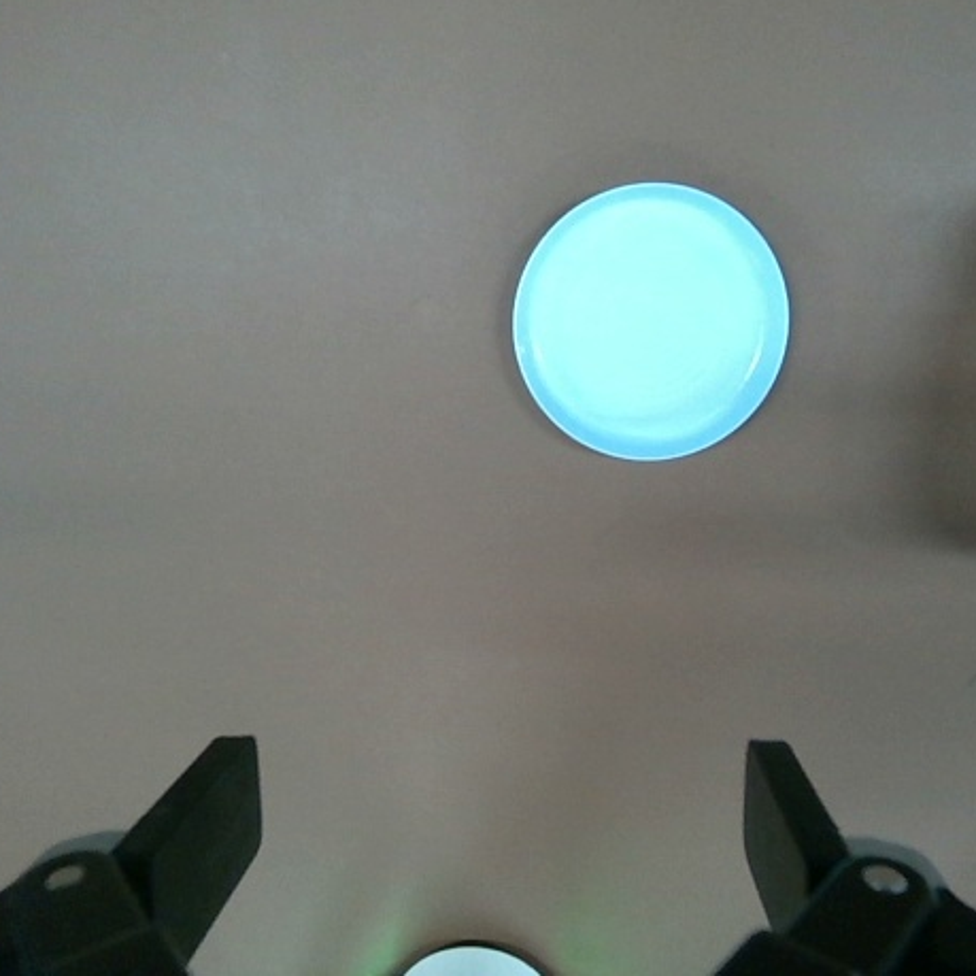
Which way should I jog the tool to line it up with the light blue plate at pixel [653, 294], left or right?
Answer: Right
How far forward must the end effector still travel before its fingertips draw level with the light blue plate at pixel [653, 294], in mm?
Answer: 412 mm
